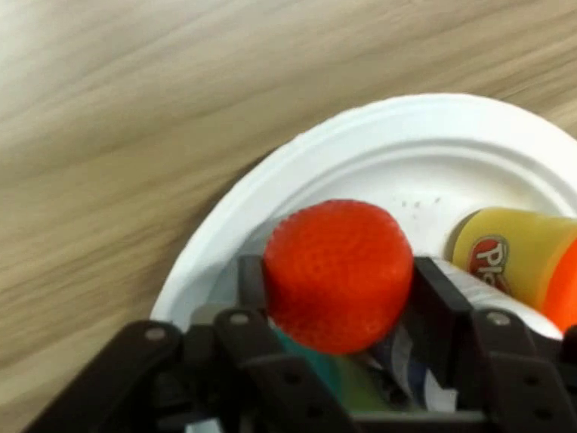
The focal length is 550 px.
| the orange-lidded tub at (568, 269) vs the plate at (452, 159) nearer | the orange-lidded tub |
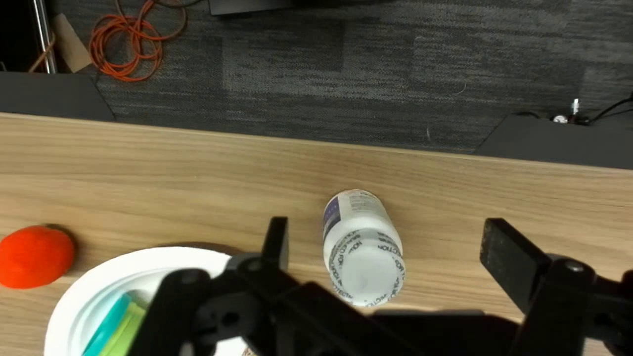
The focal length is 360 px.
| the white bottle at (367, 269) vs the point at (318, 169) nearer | the white bottle at (367, 269) |
